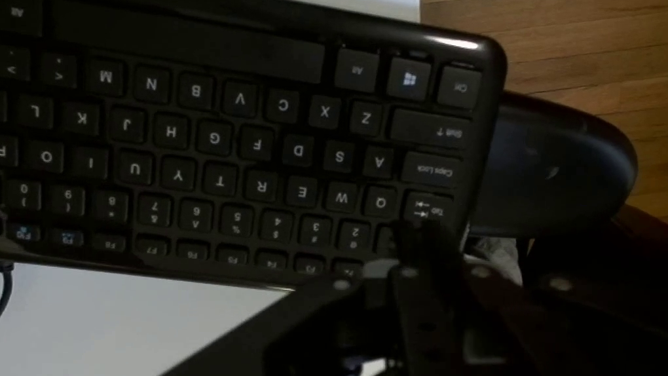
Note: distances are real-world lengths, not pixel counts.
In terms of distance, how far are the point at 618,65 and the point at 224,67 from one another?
1.009 metres

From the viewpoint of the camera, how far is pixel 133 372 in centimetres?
26.3

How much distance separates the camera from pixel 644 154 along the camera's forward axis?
104.5 cm

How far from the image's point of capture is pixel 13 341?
0.829 feet

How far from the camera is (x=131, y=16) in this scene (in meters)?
0.199

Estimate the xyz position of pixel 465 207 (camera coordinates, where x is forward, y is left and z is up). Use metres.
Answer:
(0.235, -0.064, -0.010)

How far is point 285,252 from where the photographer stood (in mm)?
233

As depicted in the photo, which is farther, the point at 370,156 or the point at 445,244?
the point at 370,156

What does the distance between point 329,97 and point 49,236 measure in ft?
0.476

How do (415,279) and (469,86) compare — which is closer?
(415,279)

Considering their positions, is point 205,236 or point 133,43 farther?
point 205,236

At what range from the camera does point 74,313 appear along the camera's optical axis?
25.1 cm

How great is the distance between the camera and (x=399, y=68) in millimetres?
213

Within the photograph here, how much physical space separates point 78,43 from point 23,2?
2.5 centimetres

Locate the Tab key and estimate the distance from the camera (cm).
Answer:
(428,209), 23.2 cm

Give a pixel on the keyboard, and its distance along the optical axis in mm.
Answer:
[200, 154], 219 mm

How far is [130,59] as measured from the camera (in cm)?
20.6

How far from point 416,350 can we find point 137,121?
0.551 feet

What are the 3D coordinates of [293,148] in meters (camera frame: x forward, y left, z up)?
(0.219, 0.018, 0.018)
